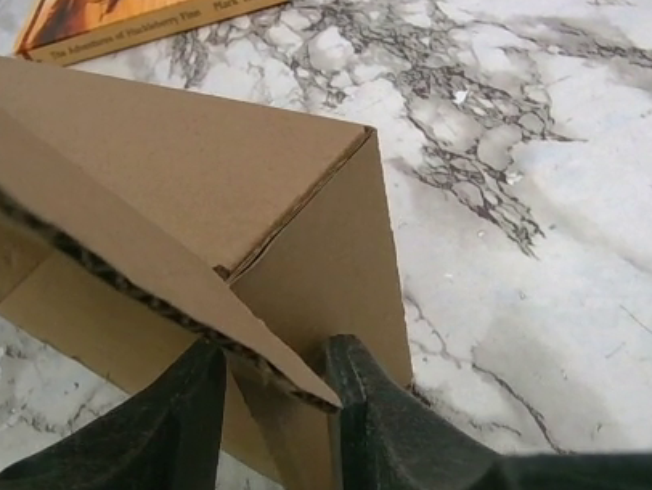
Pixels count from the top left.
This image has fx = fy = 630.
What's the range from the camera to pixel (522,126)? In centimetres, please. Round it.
Looks like 26 cm.
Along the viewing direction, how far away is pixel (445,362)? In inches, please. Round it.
Its depth is about 8 in.
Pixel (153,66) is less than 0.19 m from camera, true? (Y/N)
N.
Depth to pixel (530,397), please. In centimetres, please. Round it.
That's 18 cm.
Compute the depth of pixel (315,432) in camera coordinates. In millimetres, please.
Its depth is about 145 mm.
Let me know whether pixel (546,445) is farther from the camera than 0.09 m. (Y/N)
Y.
